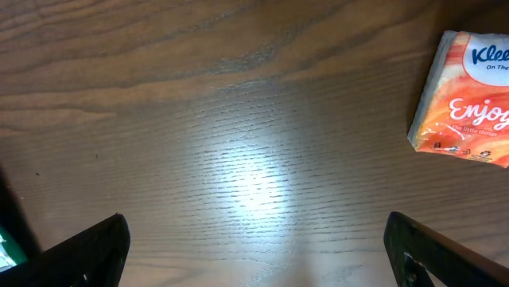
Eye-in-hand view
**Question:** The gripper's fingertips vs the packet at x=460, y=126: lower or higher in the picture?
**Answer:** lower

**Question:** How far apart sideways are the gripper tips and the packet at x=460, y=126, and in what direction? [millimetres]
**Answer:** right by 118

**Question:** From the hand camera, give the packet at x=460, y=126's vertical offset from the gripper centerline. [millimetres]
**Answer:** up by 19

